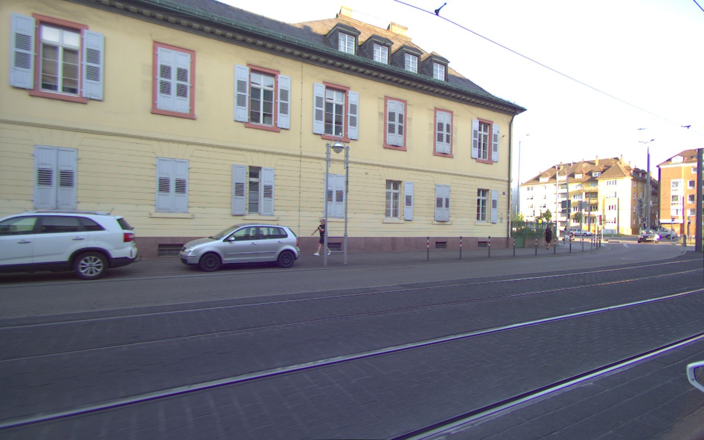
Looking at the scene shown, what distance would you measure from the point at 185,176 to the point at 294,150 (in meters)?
4.72

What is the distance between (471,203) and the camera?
880 inches

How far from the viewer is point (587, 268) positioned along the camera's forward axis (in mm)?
11938

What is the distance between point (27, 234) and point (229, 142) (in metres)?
7.62

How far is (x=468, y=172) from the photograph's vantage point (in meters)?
22.1

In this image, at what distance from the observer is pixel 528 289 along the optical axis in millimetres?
8073

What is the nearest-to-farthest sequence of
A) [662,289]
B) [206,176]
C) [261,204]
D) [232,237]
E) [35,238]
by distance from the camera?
1. [662,289]
2. [35,238]
3. [232,237]
4. [206,176]
5. [261,204]

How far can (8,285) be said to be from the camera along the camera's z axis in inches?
321

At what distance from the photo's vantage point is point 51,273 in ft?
31.6

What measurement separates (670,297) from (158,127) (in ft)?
52.7

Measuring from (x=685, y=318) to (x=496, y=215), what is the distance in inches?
724

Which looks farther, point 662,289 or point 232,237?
point 232,237

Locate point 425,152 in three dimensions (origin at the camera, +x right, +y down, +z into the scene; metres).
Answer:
(3.99, -3.82, 20.38)

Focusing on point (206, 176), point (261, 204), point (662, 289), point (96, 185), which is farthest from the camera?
point (261, 204)

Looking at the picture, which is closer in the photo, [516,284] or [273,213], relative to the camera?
[516,284]

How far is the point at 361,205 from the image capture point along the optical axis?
1835cm

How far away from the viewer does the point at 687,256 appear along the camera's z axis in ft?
57.2

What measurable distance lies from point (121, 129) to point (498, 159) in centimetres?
2064

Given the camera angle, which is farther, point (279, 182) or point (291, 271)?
point (279, 182)

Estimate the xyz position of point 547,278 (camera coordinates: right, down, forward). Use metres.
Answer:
(5.20, 1.44, 9.72)

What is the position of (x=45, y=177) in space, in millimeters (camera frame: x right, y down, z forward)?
(-10320, -1459, 12060)

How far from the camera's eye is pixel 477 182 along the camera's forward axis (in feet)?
74.0

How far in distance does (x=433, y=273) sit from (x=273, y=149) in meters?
9.04
